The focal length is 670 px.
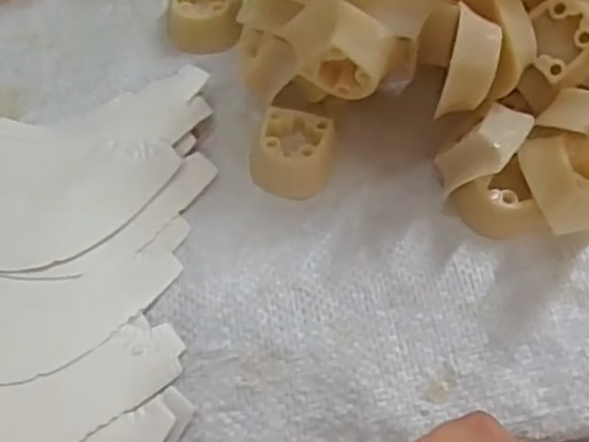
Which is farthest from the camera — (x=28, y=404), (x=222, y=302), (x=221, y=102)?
(x=221, y=102)

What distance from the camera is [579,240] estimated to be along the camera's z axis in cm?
28.7

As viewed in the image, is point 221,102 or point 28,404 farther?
point 221,102

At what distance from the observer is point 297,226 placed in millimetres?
295

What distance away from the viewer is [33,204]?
0.961ft

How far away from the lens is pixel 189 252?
0.288 meters

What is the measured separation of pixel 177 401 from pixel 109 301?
50 millimetres

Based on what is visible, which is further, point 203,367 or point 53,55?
point 53,55

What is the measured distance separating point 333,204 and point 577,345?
0.379 ft

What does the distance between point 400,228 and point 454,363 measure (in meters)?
0.062

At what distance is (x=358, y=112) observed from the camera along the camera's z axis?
31.7 centimetres

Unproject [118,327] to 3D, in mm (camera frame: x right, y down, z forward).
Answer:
(-69, 42, 267)

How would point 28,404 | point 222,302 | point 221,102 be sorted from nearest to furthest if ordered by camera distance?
point 28,404 → point 222,302 → point 221,102

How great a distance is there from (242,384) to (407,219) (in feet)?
0.328

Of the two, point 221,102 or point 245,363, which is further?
point 221,102

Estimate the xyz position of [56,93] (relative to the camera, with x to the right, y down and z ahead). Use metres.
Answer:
(-0.116, -0.062, 0.331)

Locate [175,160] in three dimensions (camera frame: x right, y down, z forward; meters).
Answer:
(-0.053, -0.027, 0.299)

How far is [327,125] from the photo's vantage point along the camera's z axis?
0.992ft

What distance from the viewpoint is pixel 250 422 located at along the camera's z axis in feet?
0.841

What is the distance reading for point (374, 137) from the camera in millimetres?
312

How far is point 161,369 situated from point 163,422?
0.021 m

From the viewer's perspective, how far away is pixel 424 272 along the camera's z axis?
282mm

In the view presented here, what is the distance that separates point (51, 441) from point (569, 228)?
213 millimetres
